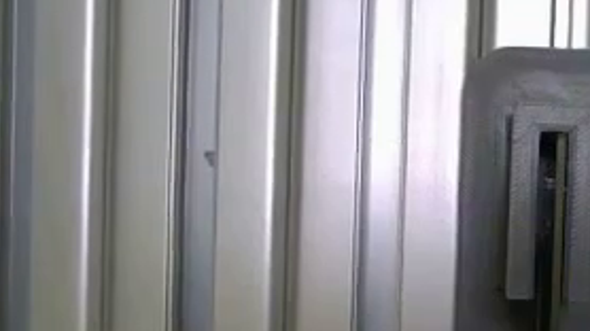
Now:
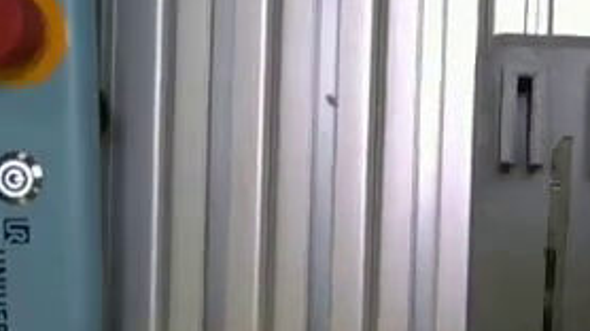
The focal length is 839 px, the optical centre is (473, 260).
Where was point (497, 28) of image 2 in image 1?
[501, 29]
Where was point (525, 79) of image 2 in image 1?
[553, 135]
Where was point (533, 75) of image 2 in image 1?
[570, 128]
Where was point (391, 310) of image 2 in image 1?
out of view
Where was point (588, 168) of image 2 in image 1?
out of view
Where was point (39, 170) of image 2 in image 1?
out of view
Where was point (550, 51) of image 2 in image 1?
out of view
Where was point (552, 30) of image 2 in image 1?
out of view
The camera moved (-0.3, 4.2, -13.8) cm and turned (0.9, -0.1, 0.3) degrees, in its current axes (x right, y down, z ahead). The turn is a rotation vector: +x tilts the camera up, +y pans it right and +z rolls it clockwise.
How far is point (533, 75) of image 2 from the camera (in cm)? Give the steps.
Match in image 1: (570, 128)
Lens distortion: small
Without the rotation = (570, 128) rotated by (-0.9, 0.1, -0.3) degrees = (571, 141)
Shift in y = 141 − 75 = 66 px
Pixels from centre = 141 − 260 = -119 px
Depth = (focal length × move down − pixels from centre × move ahead) ÷ shift = (839 × 4.2 − (-119) × (-13.8)) ÷ 66 = (3523.8 − 1642.2) ÷ 66 = 1881.6 ÷ 66 = 28.5 cm
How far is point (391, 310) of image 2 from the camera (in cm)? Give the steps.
Match in image 1: out of view, so can't triangulate
Estimated depth ≈ 31.9 cm
